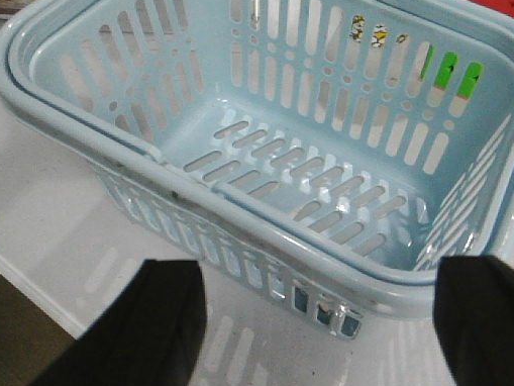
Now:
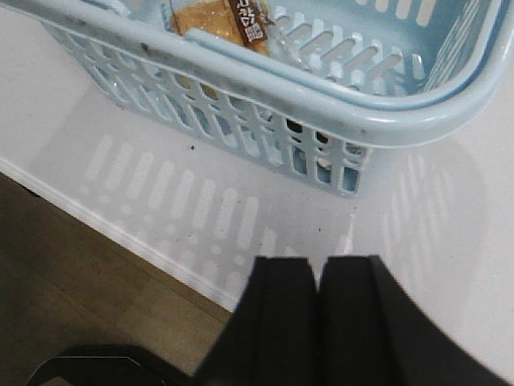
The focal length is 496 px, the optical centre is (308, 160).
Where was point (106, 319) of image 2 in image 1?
out of view
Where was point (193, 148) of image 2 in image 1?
hidden
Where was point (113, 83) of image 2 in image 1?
[128, 199]
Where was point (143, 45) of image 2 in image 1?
[174, 193]
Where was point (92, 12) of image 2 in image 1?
[130, 157]
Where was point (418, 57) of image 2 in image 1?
[423, 202]
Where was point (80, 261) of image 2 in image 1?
[51, 354]
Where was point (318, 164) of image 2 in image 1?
[320, 307]
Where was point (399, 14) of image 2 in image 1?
[407, 160]
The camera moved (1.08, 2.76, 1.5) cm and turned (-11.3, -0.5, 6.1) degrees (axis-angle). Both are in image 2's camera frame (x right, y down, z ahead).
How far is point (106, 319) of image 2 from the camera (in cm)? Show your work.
Match in image 1: out of view, so can't triangulate
Depth by eye ≈ 116.3 cm
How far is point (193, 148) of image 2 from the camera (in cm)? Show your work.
Match in image 1: hidden, so can't triangulate
Depth by eye ≈ 41.6 cm
